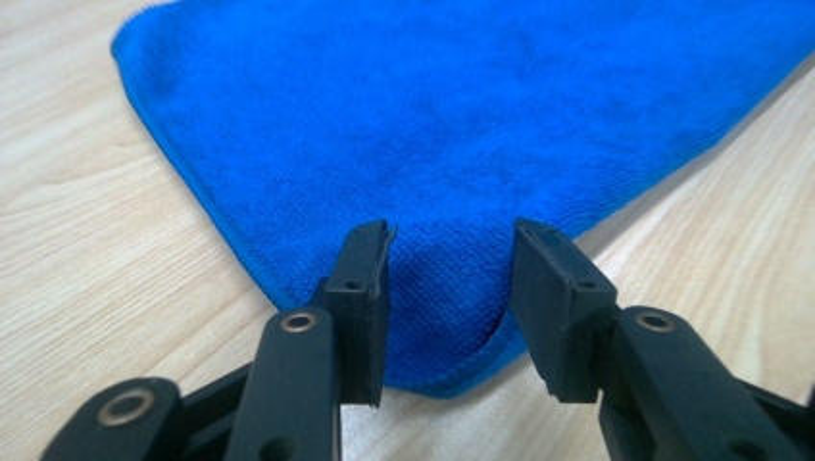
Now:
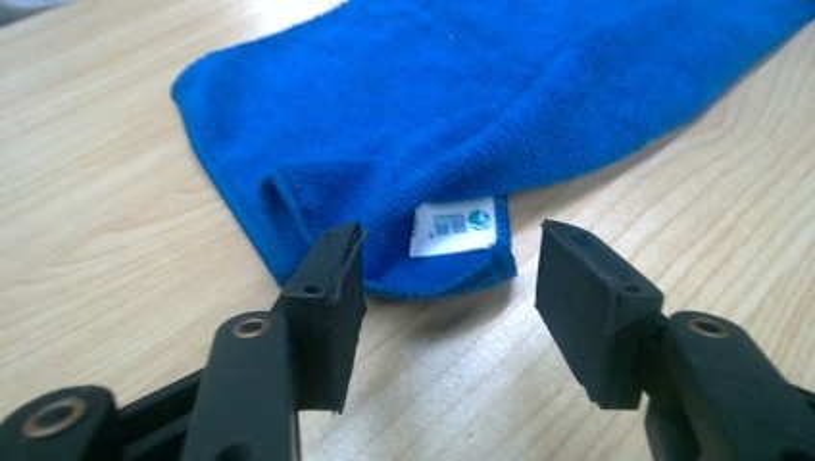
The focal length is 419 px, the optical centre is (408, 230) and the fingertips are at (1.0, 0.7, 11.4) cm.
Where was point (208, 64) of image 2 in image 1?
[146, 19]
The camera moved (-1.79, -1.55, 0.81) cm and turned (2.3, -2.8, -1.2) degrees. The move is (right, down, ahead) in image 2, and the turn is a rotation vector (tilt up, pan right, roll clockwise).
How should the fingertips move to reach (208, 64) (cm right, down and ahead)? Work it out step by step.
In image 1: (146, 19)
Lens distortion: small
Without the rotation = (146, 19) rotated by (-2.3, 2.8, 1.2) degrees = (182, 40)
Disparity in x = 182 − 208 = -26 px
Pixels from centre = 182 − 408 = -226 px
Depth = (focal length × move right − pixels from centre × move ahead) ÷ disparity = (419 × (-1.79) − (-226) × 0.81) ÷ (-26) = (-750.01 − (-183.06)) ÷ (-26) = -566.95 ÷ (-26) = 21.8 cm
Right of the camera ≈ -10.5 cm
Down from the camera ≈ -8.8 cm
Offset = (right, down, depth) − fingertips = (-10.5, -8.8, 21.8) − (1.0, 0.7, 11.4) = (-11.5, -9.5, 10.4) cm
Would the fingertips close on that exact spot? no
